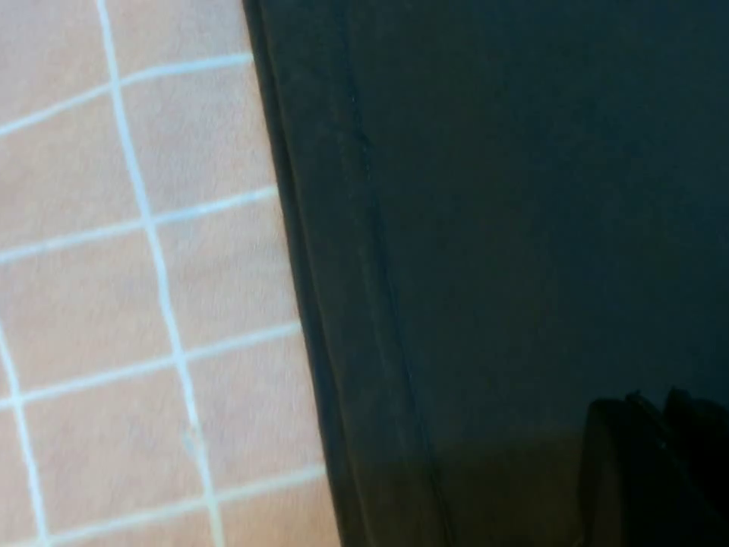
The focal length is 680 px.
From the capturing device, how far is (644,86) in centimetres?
18.6

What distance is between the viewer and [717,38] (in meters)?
0.185

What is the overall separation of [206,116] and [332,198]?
4.5 centimetres

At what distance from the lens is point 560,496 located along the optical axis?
0.178 m

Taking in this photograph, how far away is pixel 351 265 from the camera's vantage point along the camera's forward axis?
19.0cm

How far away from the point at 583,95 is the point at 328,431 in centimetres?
11.6

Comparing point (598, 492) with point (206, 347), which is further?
point (206, 347)

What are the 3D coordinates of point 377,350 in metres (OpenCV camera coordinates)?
(0.004, 0.021, 0.187)

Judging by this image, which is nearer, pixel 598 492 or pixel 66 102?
pixel 598 492

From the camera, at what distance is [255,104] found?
0.651 feet

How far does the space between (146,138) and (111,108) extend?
14mm

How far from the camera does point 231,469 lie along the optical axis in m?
0.191

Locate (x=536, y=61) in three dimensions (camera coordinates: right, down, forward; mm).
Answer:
(48, -59, 190)

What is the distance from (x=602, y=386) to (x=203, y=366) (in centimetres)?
10.9

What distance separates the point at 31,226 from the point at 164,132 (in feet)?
0.155

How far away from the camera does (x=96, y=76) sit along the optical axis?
0.205 meters

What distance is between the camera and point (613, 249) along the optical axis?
0.601 ft

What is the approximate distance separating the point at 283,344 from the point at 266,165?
0.168 feet

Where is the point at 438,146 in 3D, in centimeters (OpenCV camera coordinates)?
(2.1, -3.5, 19.1)

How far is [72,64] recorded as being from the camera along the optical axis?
206mm
